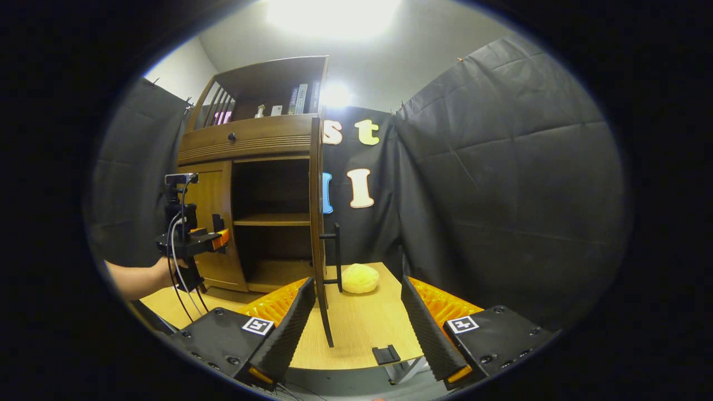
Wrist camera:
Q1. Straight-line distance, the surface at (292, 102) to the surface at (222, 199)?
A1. ~526 mm

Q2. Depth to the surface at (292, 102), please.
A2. ~620 mm

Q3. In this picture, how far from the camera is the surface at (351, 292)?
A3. ~699 mm

